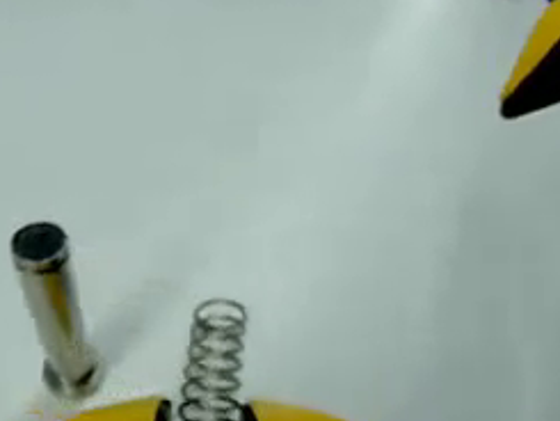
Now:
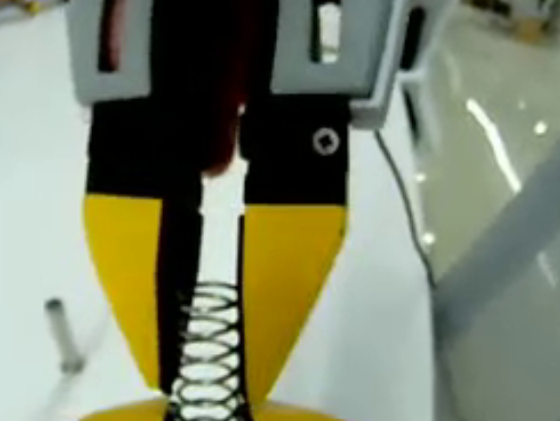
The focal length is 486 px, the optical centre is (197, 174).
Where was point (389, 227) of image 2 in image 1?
out of view
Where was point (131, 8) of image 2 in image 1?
moved
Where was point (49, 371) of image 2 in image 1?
[16, 368]
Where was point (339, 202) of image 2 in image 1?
moved
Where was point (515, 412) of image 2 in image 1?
out of view
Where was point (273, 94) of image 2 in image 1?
moved
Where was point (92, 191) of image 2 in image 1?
moved
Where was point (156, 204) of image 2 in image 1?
moved
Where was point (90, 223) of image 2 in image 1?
moved
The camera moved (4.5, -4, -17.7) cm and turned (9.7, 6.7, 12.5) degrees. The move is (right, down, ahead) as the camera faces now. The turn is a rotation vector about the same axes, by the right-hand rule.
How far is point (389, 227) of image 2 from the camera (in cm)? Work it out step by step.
Match in image 1: out of view, so can't triangulate
Depth ≈ 41.2 cm
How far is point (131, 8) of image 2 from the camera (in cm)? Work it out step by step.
Match in image 1: it moved, so can't triangulate
Depth ≈ 10.9 cm
